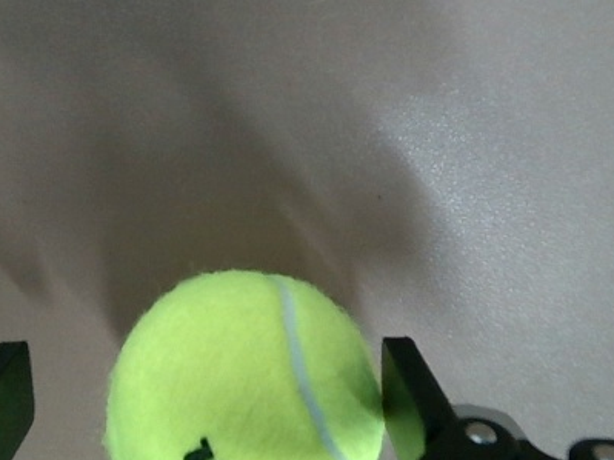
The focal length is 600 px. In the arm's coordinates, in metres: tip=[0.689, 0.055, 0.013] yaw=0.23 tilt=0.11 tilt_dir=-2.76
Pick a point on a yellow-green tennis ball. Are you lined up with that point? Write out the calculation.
Yellow-green tennis ball: at (246, 391)
Where the gripper would land: (207, 363)
Gap right in the picture ≈ 0.015 m
Gap up in the picture ≈ 0.015 m, ignoring height (the point only appears below the landing spot because of the viewpoint)
Picture right, in the arm's axes = (cos(yaw), sin(yaw)) = (cos(0.23), sin(0.23)) = (0.974, 0.228)
Picture up, in the arm's axes = (-sin(yaw), cos(yaw)) = (-0.228, 0.974)
Move = gap right × picture right + gap up × picture up = 0.015 × (0.974, 0.228) + 0.015 × (-0.228, 0.974) = (0.011, 0.018) m
Goal = tip + move = (0.689, 0.055) + (0.011, 0.018) = (0.700, 0.073) m
Distance to move = √(0.011² + 0.018²) = 0.021 m
Lined up (within 0.02 m)? 0.021 ≥ 0.02, so no
